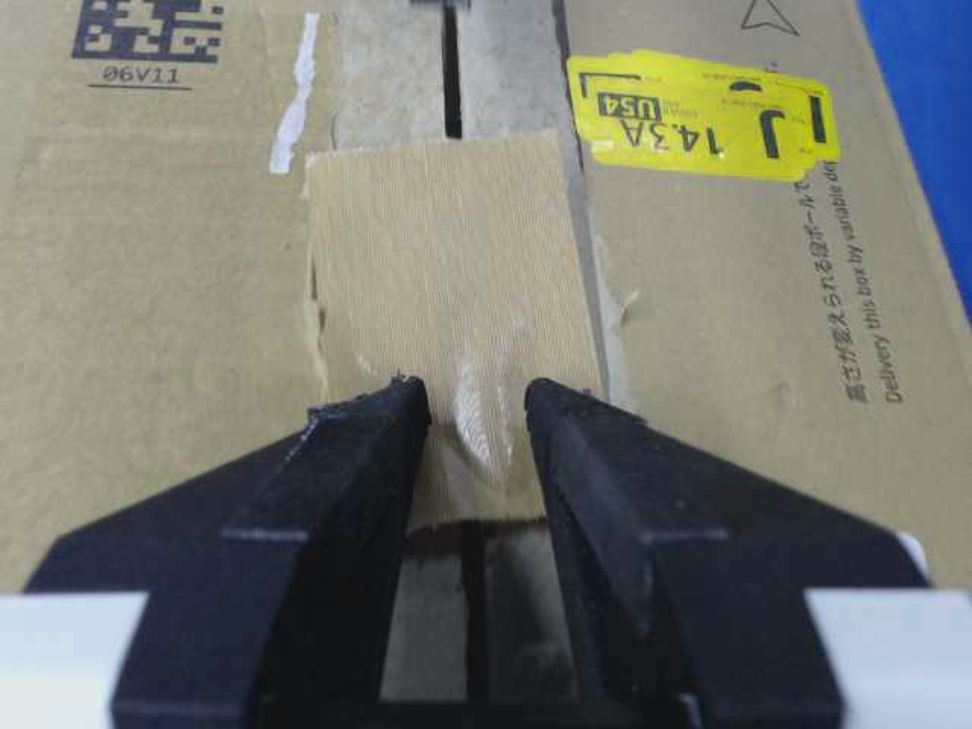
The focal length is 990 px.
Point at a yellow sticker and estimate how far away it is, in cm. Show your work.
Pixel: (653, 110)
Edge pixels: (572, 102), (835, 127)
Apparent span = √((835 - 572)² + (127 - 102)²) = 264 px
True span ≈ 6.1 cm
Distance = focal length · true span / apparent span = 990 · 6.1 / 264 = 22.9 cm
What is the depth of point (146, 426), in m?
0.171
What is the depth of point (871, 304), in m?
0.199
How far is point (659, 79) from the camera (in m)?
0.218
